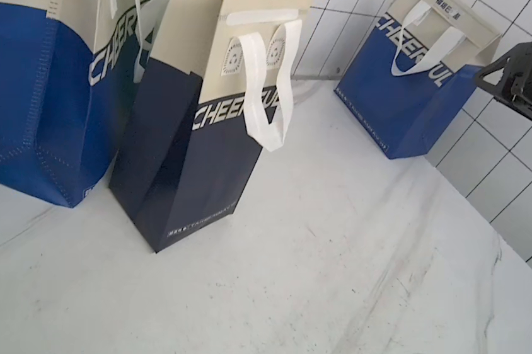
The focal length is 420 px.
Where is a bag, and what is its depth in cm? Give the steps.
Pixel: (406, 95)
Edge pixels: (369, 36), (461, 107)
Size in pixels = sqrt((461 - 369)**2 + (107 - 36)**2) = 116 px
Real size ~ 19.8 cm
Depth = focal length * real size / size in pixels = 420 * 19.8 / 116 = 71.7 cm
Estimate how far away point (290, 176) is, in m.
0.64
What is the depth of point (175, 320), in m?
0.41
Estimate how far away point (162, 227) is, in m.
0.43
